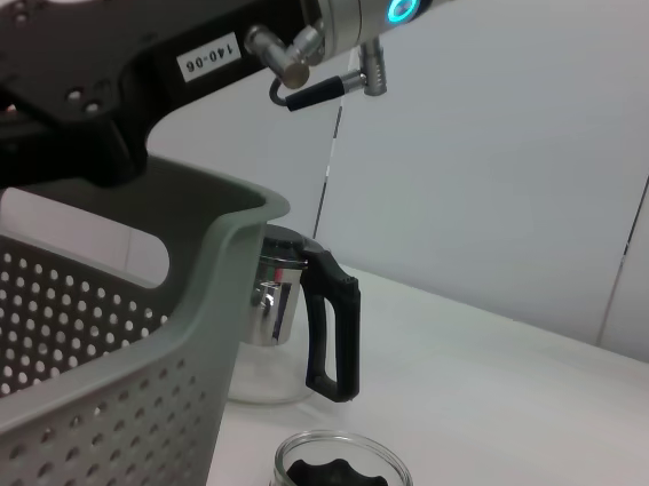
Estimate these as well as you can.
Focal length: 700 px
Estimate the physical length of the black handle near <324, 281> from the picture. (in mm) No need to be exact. 105 millimeters
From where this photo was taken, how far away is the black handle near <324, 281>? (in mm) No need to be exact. 489 millimeters
